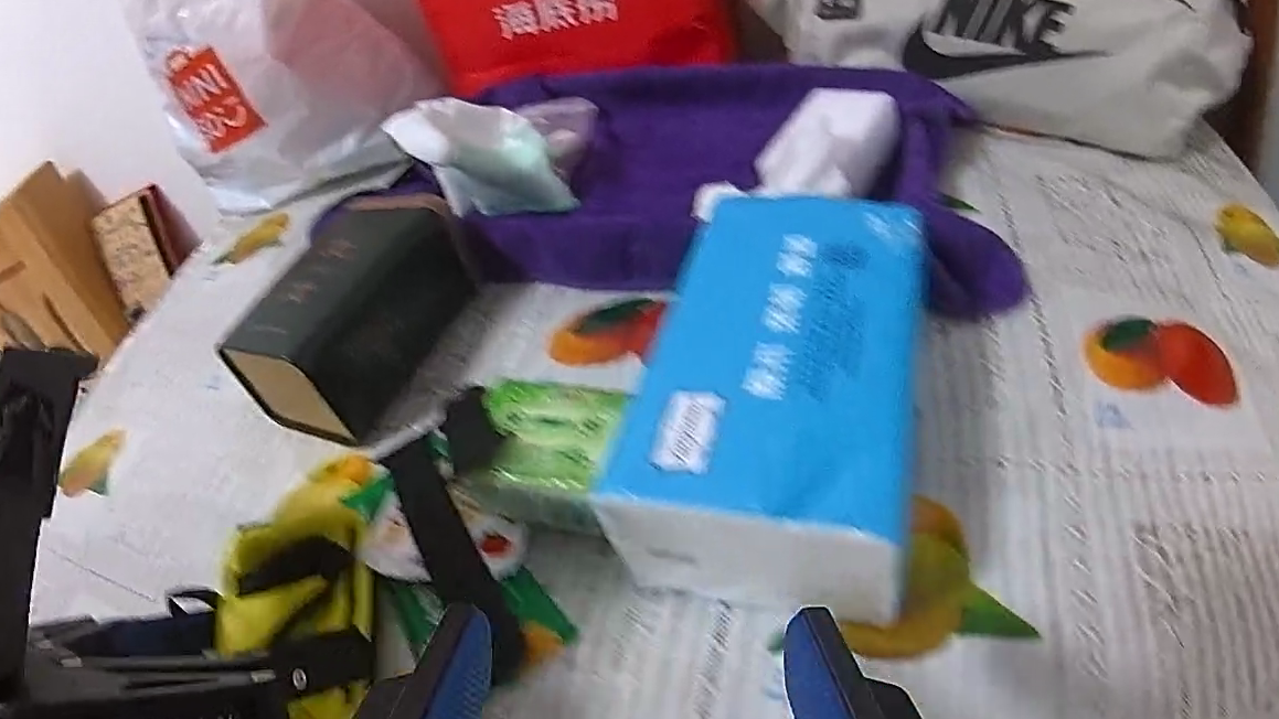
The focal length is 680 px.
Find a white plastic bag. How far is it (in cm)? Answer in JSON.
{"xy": [277, 78], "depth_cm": 41.1}
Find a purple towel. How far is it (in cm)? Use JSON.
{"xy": [675, 128], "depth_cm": 43.6}
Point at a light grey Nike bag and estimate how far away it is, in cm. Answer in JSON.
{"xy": [1067, 23], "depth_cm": 30.3}
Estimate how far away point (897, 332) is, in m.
0.202
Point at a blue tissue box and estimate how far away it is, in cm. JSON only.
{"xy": [755, 476], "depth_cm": 18.2}
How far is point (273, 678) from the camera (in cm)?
15.5
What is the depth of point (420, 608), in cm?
23.8
